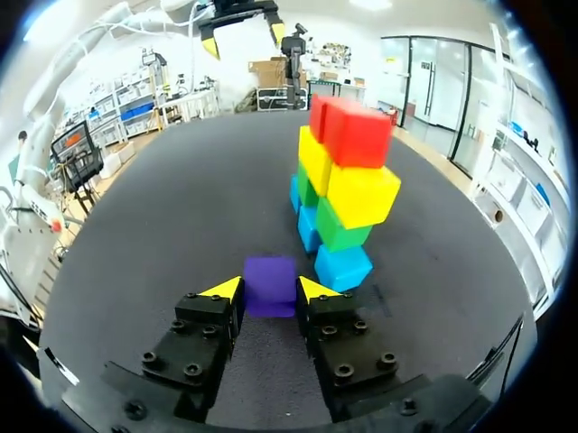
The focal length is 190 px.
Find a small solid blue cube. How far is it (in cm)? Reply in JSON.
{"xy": [308, 214], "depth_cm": 15.3}
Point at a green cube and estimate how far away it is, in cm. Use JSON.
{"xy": [338, 239], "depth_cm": 11.3}
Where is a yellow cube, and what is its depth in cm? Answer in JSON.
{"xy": [362, 194], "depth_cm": 8.9}
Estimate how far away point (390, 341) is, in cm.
9.5
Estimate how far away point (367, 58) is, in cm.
317.9
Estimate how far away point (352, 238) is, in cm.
11.7
